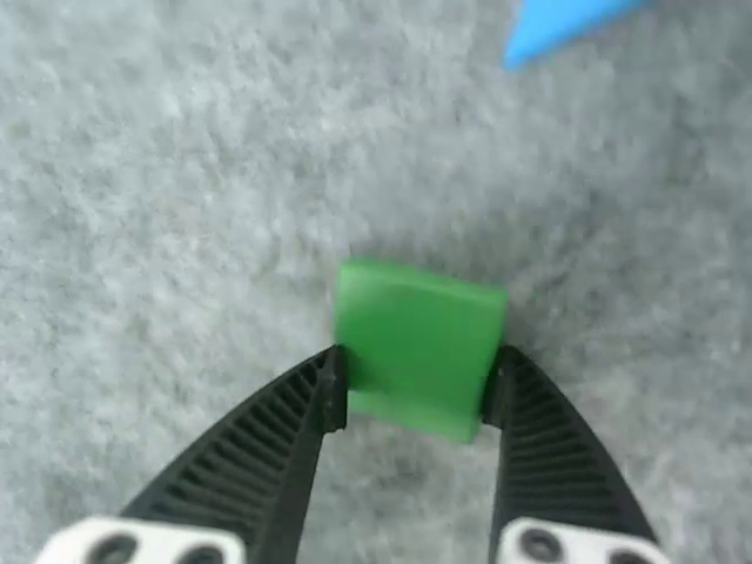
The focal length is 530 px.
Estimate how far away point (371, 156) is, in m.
0.111
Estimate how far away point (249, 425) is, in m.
0.097
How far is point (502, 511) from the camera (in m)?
0.080
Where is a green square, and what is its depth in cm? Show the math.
Pixel: (417, 328)
Edges: (334, 335), (493, 365)
Size in pixels = √((493 - 334)² + (365 - 335)²) = 162 px
Physical size ≈ 3.5 cm
Depth = focal length · physical size / size in pixels = 530 · 3.5 / 162 = 11.5 cm
